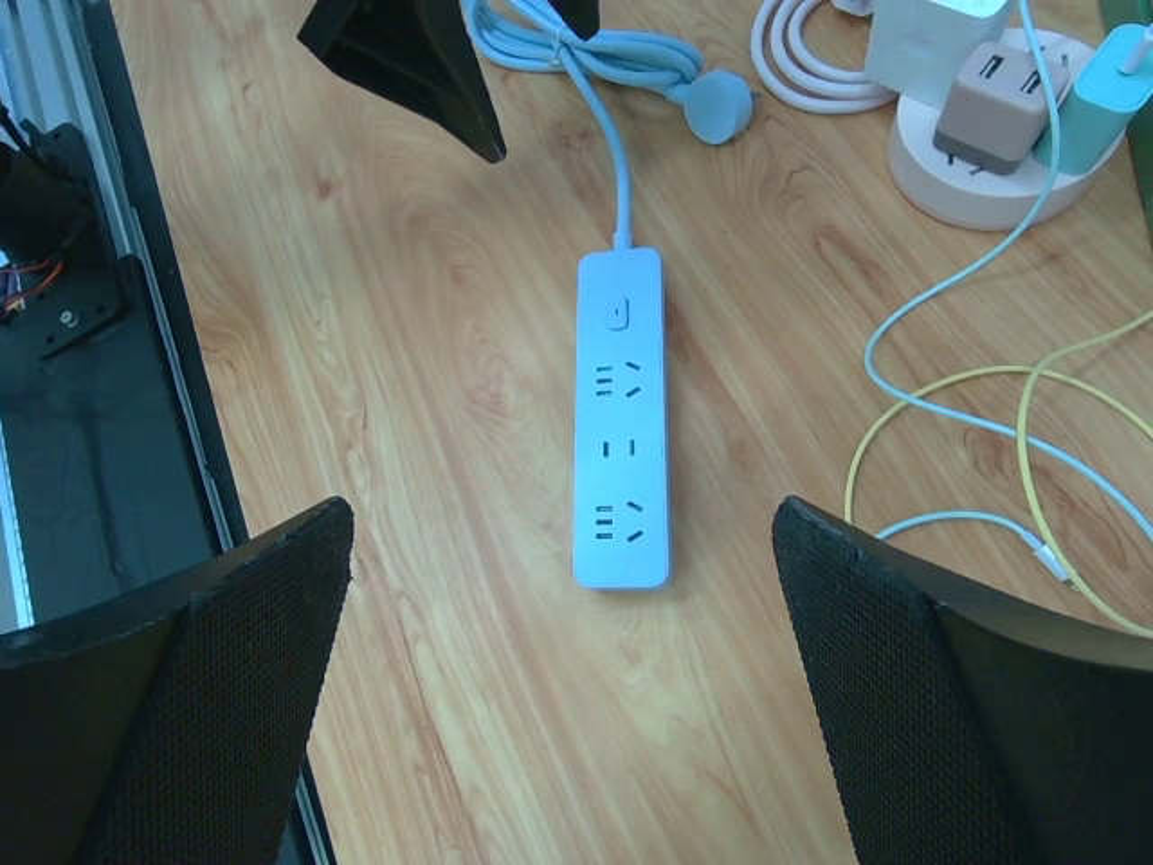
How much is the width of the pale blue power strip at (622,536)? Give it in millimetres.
43 mm
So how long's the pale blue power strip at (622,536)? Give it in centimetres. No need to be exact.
17 cm
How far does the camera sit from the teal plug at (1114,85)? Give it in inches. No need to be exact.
11 in
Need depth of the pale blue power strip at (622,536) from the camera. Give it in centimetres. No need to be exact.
32 cm
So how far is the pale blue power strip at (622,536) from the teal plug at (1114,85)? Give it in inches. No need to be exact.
11 in
